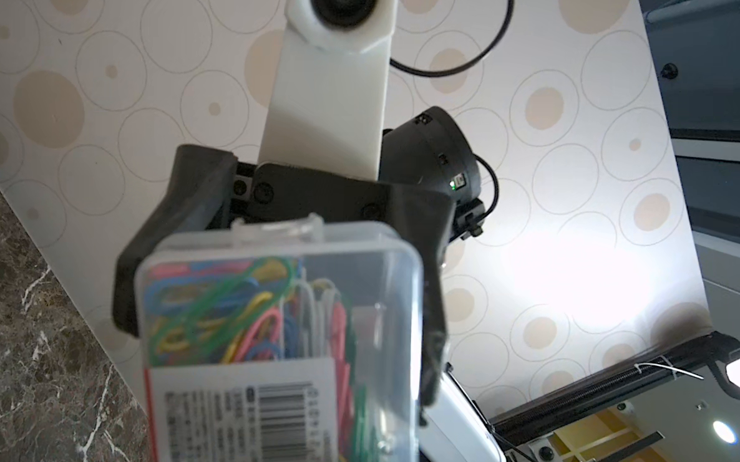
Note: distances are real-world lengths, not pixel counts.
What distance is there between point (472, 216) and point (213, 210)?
0.634 feet

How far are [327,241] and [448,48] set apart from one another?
65.3cm

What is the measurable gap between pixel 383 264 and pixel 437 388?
0.104ft

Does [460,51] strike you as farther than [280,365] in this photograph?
Yes

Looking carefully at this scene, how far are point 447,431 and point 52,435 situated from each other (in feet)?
1.47

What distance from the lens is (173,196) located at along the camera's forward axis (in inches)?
4.09

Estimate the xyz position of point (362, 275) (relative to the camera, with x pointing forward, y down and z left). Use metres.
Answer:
(0.071, 0.007, 0.002)

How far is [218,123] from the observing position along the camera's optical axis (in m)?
0.62

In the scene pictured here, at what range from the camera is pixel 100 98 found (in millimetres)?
573

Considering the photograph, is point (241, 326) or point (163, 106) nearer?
point (241, 326)

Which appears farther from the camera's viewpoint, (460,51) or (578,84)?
(578,84)

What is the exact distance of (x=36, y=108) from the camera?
1.820ft

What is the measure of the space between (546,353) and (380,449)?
0.81m

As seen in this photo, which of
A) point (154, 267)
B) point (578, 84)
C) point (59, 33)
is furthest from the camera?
point (578, 84)

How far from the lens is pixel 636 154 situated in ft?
2.47

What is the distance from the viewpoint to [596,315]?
806mm

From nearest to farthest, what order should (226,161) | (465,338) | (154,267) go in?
1. (154,267)
2. (226,161)
3. (465,338)

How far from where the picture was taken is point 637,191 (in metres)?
0.77

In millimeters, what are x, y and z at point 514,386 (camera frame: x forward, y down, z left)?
(810, 264, -249)

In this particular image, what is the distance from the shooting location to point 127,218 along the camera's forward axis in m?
0.61

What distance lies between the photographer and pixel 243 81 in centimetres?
61.2

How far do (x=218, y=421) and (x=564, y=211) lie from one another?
76.3 cm

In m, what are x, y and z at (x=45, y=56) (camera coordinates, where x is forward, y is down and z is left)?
(0.545, -0.242, 0.475)
